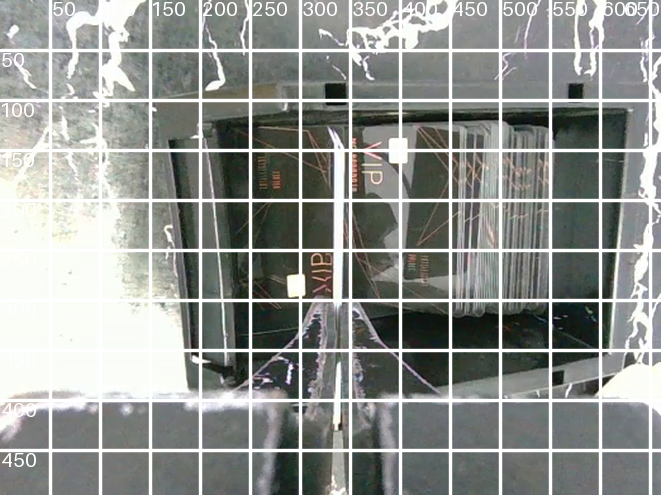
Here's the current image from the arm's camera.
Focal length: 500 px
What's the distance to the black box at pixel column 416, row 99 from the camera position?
16.0 cm.

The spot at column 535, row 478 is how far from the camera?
3.1 cm.

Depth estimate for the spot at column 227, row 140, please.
22.1 cm.

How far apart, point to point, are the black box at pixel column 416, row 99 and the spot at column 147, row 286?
14.5 cm.

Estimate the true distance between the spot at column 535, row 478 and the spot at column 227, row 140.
20.9 cm.

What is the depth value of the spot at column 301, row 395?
7.9 cm.

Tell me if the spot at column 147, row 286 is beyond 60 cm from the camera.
No.

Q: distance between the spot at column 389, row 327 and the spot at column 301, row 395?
16.5 cm.

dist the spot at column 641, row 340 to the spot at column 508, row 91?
23.0 cm.

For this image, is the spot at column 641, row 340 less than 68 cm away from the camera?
Yes.

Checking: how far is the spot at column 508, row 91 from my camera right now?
16.7 cm.

